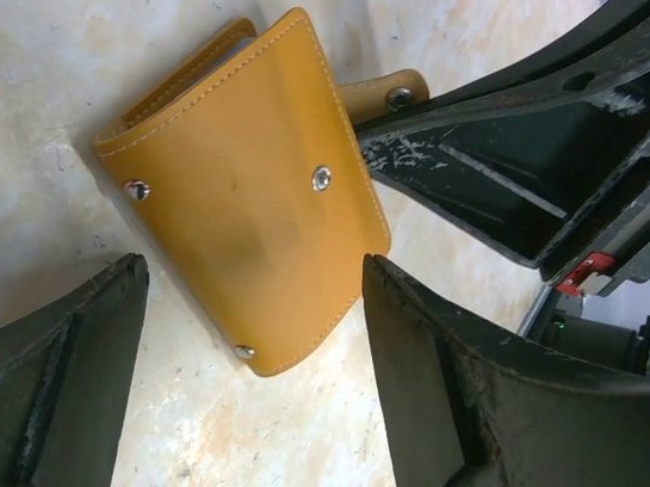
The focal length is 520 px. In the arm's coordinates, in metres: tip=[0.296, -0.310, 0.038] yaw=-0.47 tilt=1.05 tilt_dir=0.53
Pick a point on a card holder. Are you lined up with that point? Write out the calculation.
Card holder: pixel (251, 201)
Where the gripper would land if lowered vertically: (227, 262)
Offset right in the picture ≈ 0.006 m
Offset up in the picture ≈ 0.019 m
Picture right, in the arm's axes = (cos(yaw), sin(yaw)) = (cos(-0.47), sin(-0.47)) = (0.892, -0.453)
Picture up, in the arm's axes = (-sin(yaw), cos(yaw)) = (0.453, 0.892)
Move = offset right × picture right + offset up × picture up = 0.006 × (0.892, -0.453) + 0.019 × (0.453, 0.892) = (0.014, 0.014) m
New position = tip + move = (0.296, -0.310) + (0.014, 0.014) = (0.310, -0.296) m
Distance to move = √(0.014² + 0.014²) = 0.01980 m
Lined up (within 0.02 m)? 0.01980 < 0.02, so yes
